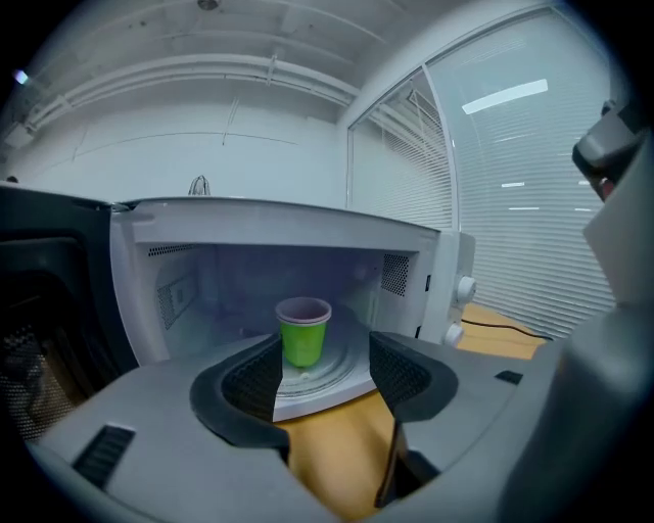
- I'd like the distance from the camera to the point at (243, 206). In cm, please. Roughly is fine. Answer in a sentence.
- The point at (243, 206) lies at roughly 11 cm from the camera.
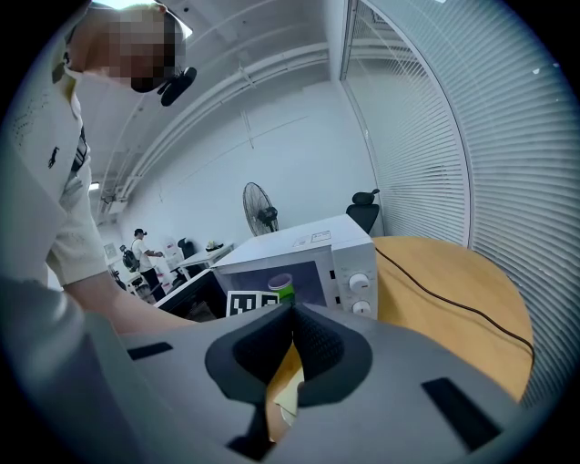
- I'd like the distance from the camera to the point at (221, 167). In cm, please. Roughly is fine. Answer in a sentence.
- The point at (221, 167) lies at roughly 209 cm from the camera.
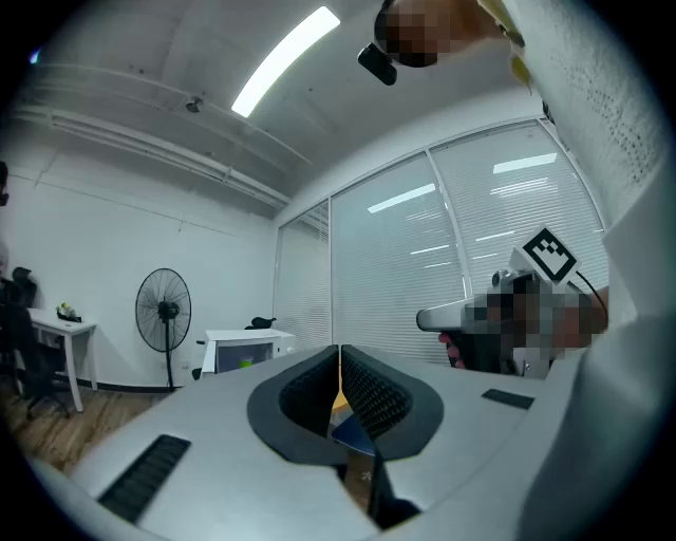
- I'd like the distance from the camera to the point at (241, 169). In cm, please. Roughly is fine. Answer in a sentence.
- The point at (241, 169) lies at roughly 236 cm from the camera.
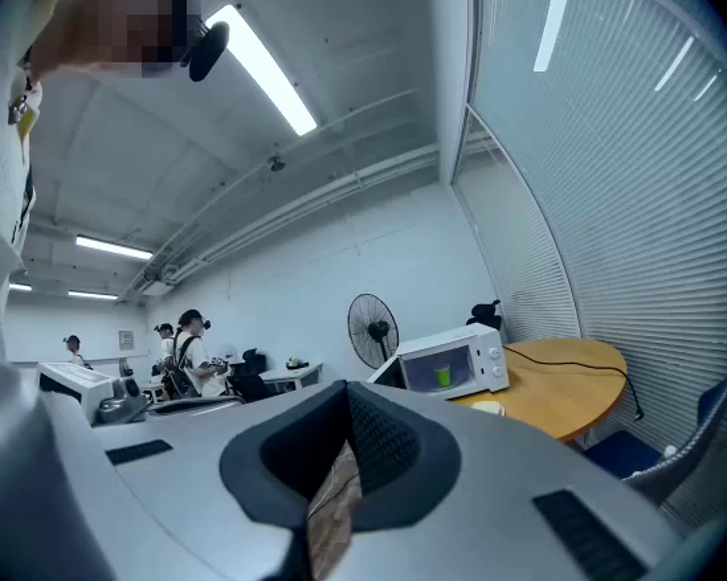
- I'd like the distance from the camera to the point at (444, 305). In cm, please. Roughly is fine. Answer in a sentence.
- The point at (444, 305) lies at roughly 249 cm from the camera.
